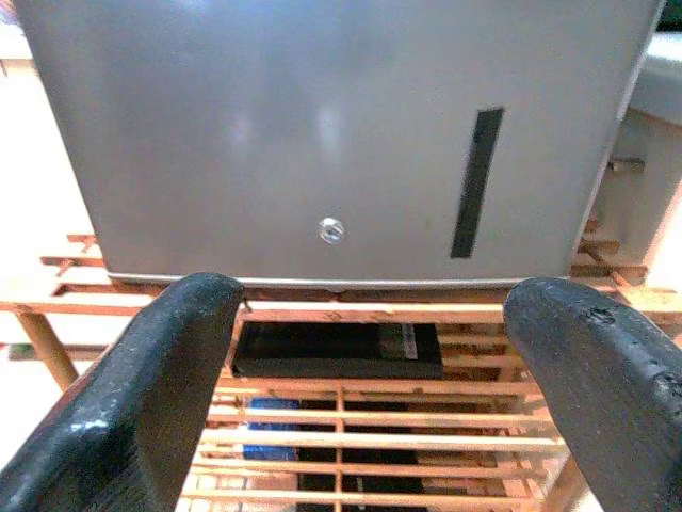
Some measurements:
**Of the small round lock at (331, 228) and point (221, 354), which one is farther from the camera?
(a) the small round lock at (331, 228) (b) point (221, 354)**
a

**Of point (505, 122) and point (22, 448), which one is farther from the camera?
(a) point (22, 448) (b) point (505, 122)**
b

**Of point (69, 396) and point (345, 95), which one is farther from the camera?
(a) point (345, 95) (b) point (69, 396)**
a

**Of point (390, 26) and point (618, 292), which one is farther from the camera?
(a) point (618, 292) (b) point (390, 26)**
a

